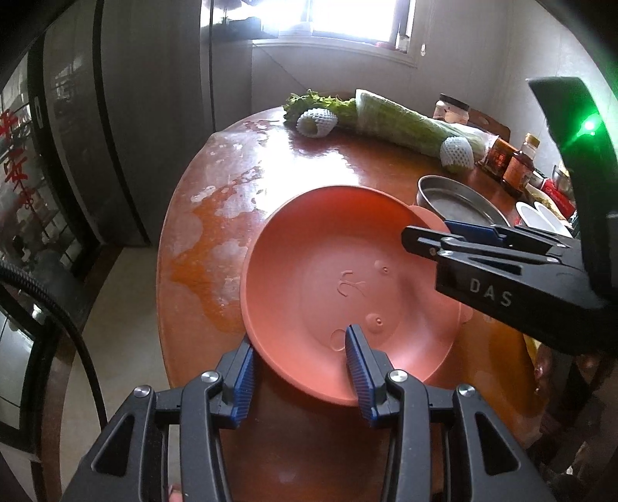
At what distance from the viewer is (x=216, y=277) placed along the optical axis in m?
0.157

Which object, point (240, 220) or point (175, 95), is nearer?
point (240, 220)

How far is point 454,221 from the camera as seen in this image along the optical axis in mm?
164

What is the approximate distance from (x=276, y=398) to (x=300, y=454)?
34 mm

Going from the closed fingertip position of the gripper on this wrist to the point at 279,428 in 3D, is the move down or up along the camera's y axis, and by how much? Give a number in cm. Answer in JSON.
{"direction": "down", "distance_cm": 4.6}

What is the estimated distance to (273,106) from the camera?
3.652 ft

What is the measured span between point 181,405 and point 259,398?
0.058 metres

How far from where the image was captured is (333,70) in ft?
3.109

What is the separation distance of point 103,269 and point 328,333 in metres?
1.500

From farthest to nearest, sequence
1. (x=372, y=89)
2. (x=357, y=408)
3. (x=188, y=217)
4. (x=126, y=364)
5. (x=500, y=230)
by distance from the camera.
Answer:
(x=372, y=89), (x=126, y=364), (x=188, y=217), (x=500, y=230), (x=357, y=408)

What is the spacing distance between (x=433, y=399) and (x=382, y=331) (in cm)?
7.0

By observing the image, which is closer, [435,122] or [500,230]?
[500,230]

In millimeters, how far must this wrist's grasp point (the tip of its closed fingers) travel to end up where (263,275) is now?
40

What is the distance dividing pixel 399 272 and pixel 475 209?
216 mm

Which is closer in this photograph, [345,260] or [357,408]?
[357,408]

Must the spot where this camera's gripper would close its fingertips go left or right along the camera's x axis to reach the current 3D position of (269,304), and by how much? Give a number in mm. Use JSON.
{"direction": "left", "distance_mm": 20}

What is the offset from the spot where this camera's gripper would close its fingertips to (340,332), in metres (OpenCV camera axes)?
(0.019, 0.002, 0.003)

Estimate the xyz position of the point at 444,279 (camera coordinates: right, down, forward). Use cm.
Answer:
(6.1, 0.4, 9.2)

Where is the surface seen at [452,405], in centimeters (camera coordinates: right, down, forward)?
(5.1, 4.8, 6.2)

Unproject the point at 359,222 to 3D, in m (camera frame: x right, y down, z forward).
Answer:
(0.040, -0.036, 0.175)

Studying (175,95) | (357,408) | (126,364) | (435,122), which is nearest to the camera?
(357,408)

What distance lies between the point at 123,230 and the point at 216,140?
113.3cm

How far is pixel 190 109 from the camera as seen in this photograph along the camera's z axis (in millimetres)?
593

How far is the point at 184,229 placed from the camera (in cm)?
18.5

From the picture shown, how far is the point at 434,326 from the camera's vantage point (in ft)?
0.418

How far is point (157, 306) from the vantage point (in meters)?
0.137

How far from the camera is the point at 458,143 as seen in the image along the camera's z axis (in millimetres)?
298
